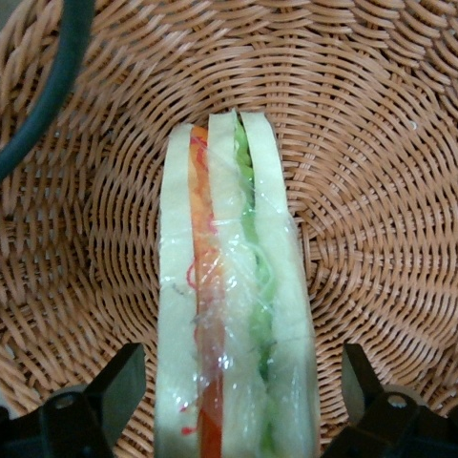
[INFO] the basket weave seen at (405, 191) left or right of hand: Right
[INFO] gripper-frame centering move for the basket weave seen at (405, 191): Right 0.08 m, up 0.07 m
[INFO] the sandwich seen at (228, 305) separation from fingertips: 0.05 m
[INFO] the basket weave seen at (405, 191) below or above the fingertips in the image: Above
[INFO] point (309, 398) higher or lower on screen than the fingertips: Lower
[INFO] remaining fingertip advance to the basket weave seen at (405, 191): 0.03 m
